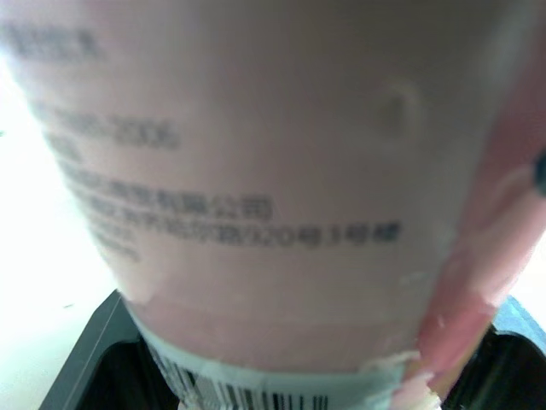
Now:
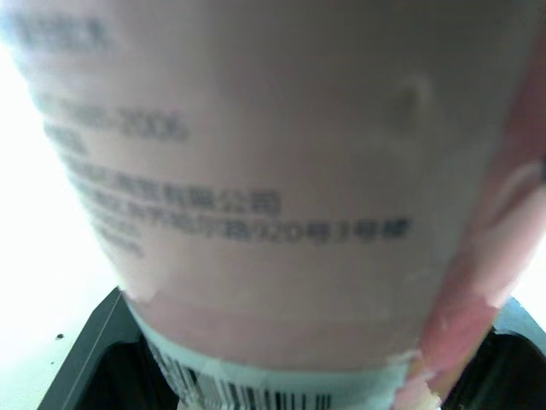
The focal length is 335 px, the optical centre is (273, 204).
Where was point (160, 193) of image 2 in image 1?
moved
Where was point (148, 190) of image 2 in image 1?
moved
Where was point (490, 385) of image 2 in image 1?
on the gripper
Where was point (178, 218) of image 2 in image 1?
moved
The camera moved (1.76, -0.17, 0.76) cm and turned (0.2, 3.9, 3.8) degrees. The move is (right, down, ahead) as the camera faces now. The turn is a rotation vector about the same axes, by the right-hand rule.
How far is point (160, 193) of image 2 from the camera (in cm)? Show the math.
Match in image 1: it moved, so can't triangulate
Depth ≈ 4.5 cm
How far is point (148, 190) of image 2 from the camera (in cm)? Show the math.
Match in image 1: it moved, so can't triangulate
Depth ≈ 4.6 cm
